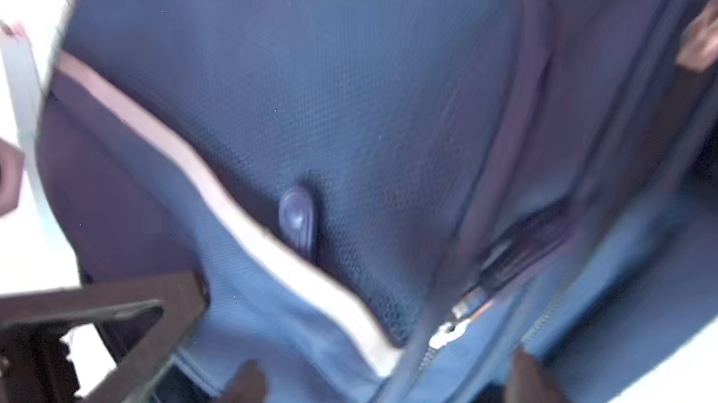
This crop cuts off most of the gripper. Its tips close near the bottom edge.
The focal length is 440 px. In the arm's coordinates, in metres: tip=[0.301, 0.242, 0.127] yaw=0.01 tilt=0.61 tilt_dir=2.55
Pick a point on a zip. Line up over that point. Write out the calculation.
Zip: pixel (448, 334)
Where the gripper would land: (435, 331)
Error right in the image ≈ 0.002 m
Error up in the image ≈ -0.002 m
Image right, in the arm's axes = (cos(yaw), sin(yaw)) = (cos(0.01), sin(0.01)) = (1.000, 0.010)
Image up, in the arm's axes = (-sin(yaw), cos(yaw)) = (-0.010, 1.000)
Move = error right × image right + error up × image up = 0.002 × (1.000, 0.010) + (-0.002) × (-0.010, 1.000) = (0.002, -0.002) m
Target = tip + move = (0.301, 0.242) + (0.002, -0.002) = (0.303, 0.240) m
Length of the move = √(0.002² + (-0.002)²) = 0.003 m
Lined up to begin with (within 0.02 m)? 0.003 < 0.02, so yes
